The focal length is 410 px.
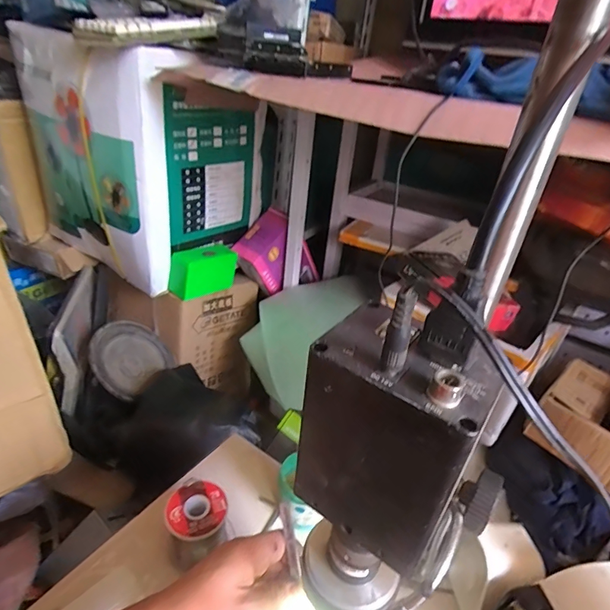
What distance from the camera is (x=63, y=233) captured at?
1114 mm

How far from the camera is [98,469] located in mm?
821

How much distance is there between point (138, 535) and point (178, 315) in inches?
23.20

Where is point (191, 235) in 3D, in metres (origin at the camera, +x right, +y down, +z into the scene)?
(-0.260, -0.159, 0.931)

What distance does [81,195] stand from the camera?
2.968 feet

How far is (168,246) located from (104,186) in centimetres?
16.8

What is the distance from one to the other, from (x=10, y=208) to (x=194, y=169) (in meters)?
0.593

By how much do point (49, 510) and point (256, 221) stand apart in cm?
77.8

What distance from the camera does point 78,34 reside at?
0.673 metres

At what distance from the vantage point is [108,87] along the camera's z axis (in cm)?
68.2

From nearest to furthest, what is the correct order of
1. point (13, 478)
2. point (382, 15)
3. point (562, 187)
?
point (13, 478) < point (562, 187) < point (382, 15)

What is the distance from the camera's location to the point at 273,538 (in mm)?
360

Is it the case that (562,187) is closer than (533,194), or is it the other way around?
(533,194)

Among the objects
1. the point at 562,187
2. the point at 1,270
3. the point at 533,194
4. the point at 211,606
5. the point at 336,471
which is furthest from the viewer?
the point at 562,187

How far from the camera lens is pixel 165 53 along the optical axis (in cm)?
69.1

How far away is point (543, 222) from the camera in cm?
87.4

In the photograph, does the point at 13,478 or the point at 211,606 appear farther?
the point at 13,478

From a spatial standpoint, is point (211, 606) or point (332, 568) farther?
point (211, 606)

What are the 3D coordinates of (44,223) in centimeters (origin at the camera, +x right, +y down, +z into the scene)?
(-71.6, -22.5, 111.4)

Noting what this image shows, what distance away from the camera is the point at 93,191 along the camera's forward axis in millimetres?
853

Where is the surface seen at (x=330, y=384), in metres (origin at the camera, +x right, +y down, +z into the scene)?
(0.010, 0.031, 0.157)

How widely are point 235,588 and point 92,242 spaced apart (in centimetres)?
93.5

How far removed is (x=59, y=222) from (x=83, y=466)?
25.53 inches
